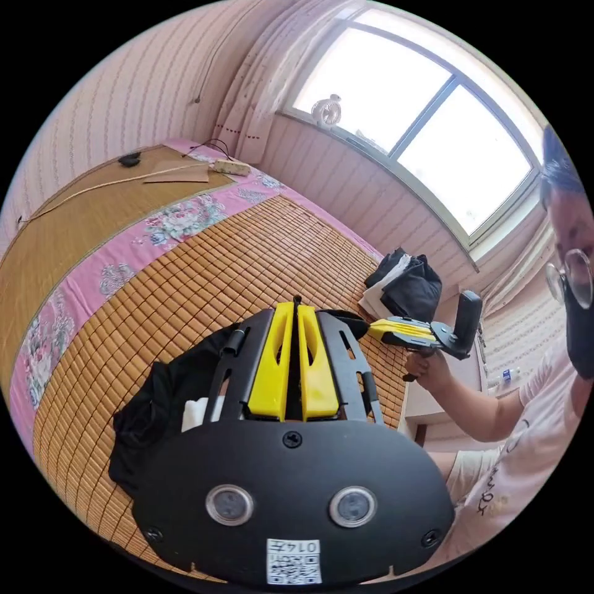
Of the spot at pixel (427, 309) and the spot at pixel (325, 426), which has the smaller depth?
the spot at pixel (325, 426)
I want to know how far the spot at pixel (427, 312) is from the spot at pixel (427, 309).
11 mm
is the spot at pixel (333, 370) closer than 100 mm to the camera
Yes or no?
yes
